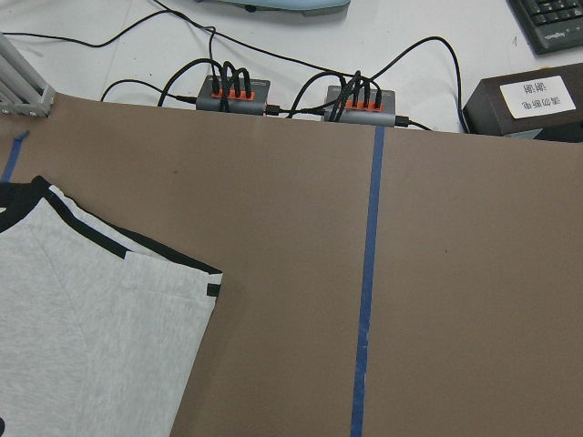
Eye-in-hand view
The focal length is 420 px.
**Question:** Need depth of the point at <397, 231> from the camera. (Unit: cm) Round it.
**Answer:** It's 43 cm away.

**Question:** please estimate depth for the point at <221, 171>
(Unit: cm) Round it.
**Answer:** Looks like 46 cm.

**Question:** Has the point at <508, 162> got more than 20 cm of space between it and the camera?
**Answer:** yep

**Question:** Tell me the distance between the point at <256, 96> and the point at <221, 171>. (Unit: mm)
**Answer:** About 163 mm apart.

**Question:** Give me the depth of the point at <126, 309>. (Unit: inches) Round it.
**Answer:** I'd say 16 in.

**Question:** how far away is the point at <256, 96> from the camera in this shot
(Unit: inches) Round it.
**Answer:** About 22 in.

